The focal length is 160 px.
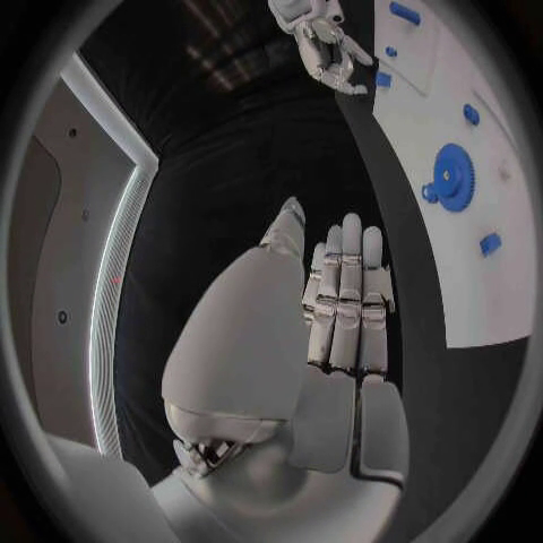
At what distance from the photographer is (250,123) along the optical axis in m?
0.91

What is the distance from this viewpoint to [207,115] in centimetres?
95.5

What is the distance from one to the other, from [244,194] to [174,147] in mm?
1111

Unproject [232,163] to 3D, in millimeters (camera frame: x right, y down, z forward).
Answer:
(-260, -543, 852)

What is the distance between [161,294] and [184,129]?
117.0 cm

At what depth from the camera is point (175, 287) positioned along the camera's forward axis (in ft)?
2.41

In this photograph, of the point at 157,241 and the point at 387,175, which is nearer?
the point at 387,175

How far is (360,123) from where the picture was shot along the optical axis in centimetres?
33.2

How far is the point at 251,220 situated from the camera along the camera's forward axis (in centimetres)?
70.4

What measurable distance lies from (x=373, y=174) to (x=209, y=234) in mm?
741

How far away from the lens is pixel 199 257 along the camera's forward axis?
2.438ft

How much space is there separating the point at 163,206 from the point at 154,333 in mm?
774

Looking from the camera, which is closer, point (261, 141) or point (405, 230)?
point (405, 230)

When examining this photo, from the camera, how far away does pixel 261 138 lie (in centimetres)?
82.7

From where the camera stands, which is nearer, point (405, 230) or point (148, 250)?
point (405, 230)

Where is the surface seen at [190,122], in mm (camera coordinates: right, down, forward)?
(-723, -1037, 981)

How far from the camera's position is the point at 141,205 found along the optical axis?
1.14 meters

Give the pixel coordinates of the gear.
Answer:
(453, 177)
